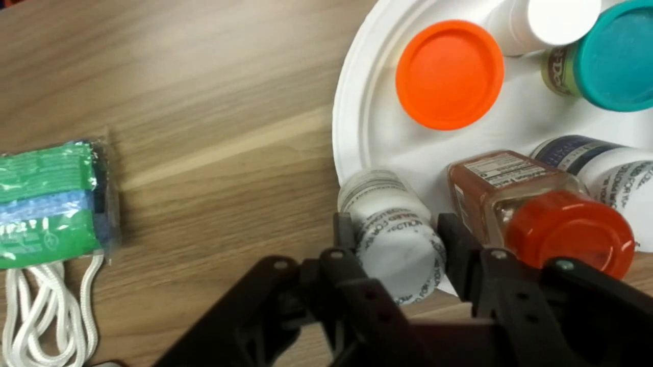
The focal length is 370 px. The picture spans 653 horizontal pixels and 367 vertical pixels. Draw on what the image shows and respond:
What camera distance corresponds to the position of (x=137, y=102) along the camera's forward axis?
24.3cm

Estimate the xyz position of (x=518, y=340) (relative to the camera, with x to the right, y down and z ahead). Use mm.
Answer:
(41, 33, 80)

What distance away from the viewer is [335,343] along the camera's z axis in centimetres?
11.1

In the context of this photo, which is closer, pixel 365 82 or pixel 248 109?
pixel 365 82

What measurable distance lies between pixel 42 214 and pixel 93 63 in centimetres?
9.9

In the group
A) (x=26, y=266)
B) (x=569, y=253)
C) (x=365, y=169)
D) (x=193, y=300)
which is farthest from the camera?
(x=193, y=300)

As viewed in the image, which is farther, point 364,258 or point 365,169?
point 365,169

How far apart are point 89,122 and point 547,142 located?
0.296 m

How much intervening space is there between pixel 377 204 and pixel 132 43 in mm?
186

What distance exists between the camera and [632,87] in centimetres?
18.2

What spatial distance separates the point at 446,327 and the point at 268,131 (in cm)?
18.0

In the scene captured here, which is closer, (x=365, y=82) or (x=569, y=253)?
(x=569, y=253)

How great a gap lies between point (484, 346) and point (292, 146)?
7.14 inches

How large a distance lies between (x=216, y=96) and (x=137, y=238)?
11.9cm

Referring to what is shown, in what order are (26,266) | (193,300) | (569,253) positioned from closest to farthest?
(569,253)
(26,266)
(193,300)

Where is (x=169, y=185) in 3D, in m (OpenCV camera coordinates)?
(-0.109, -0.001, 0.257)

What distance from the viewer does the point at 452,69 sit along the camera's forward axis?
18.0cm

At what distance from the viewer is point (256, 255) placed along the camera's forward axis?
0.881 feet

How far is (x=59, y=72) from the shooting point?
241mm

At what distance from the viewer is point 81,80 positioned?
0.241 meters

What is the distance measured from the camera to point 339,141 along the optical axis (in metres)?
0.225

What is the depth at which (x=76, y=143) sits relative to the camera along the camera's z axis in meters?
0.234

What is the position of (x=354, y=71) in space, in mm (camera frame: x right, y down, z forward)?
(15, -66, 216)
